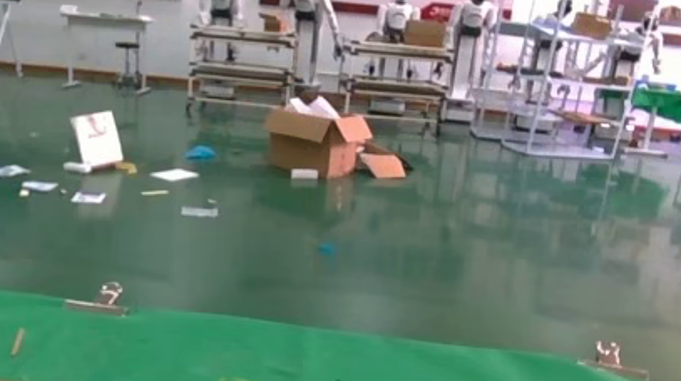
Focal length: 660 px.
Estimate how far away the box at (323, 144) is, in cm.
448.2
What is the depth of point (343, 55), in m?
5.970
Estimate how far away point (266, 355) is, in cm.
70.1
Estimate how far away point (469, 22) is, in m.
5.286
